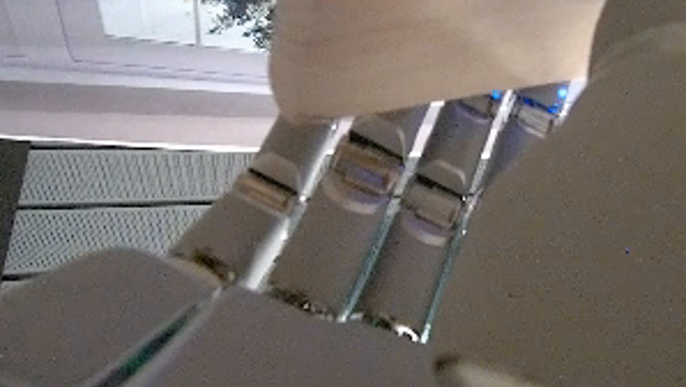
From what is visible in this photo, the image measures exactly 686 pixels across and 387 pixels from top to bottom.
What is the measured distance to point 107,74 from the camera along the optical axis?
78.2cm

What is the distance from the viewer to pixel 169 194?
150.7 cm

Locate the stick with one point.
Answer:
[572, 10]

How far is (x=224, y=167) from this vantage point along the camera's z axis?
1586 millimetres

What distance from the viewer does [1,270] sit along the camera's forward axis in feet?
4.300

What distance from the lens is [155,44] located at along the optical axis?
2.473ft

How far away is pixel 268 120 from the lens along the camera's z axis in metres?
0.880

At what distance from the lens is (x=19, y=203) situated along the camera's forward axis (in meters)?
1.396
